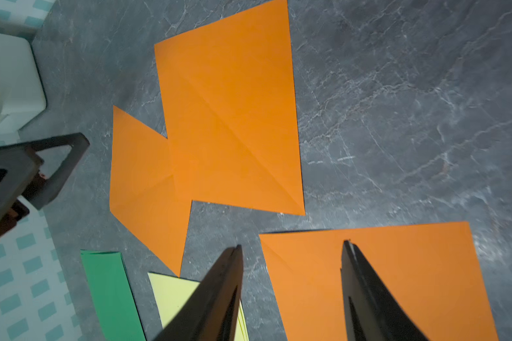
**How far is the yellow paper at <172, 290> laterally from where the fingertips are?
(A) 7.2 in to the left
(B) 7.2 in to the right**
A

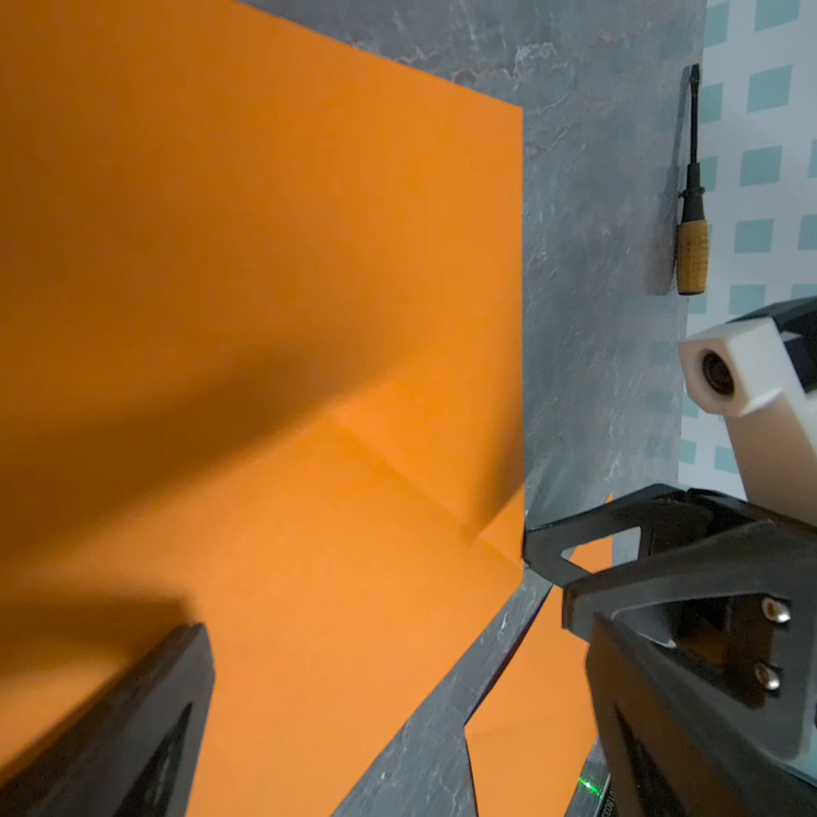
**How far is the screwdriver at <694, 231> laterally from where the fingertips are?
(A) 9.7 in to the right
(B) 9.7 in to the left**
A

